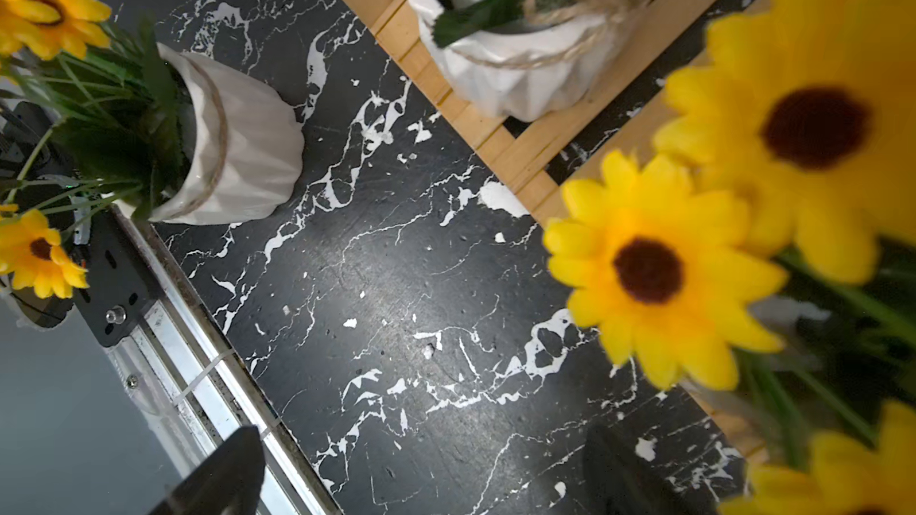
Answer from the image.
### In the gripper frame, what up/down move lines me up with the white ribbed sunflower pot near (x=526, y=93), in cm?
Up 6.4 centimeters.

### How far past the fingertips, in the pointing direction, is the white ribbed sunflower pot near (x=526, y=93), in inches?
Approx. 3.7 inches.

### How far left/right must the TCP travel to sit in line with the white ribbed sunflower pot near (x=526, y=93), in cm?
Right 3.9 centimeters.

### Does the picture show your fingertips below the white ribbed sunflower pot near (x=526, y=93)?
Yes.

